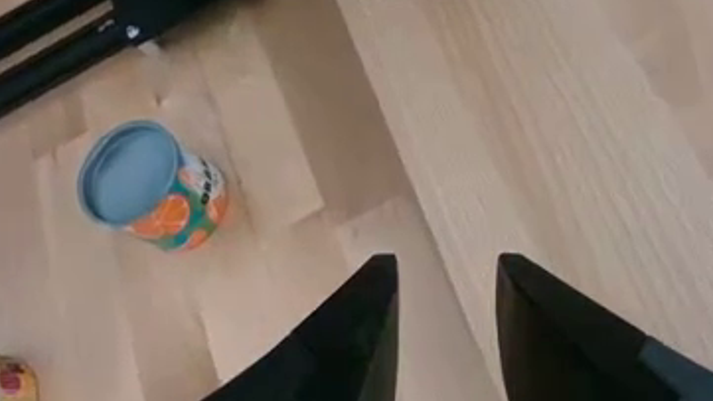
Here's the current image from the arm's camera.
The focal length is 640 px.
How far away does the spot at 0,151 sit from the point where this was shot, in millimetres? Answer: About 476 mm from the camera.
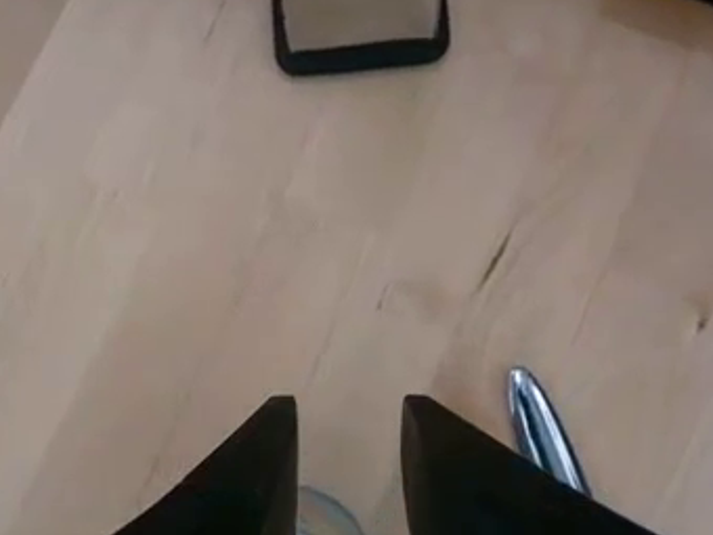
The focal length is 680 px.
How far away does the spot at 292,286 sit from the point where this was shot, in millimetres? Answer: About 298 mm from the camera.
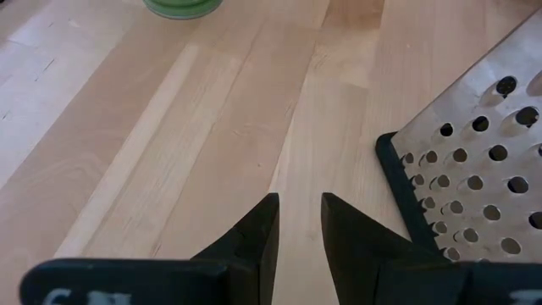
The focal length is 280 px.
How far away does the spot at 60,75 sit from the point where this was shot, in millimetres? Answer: About 183 mm from the camera.
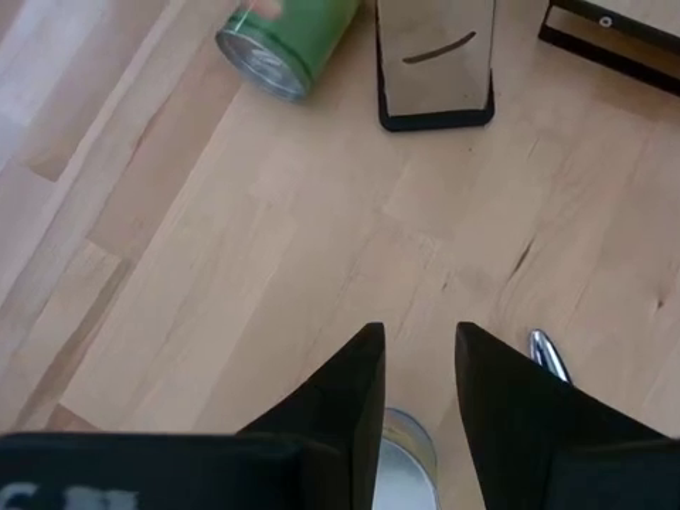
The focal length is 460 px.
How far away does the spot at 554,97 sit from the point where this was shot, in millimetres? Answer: About 306 mm from the camera.
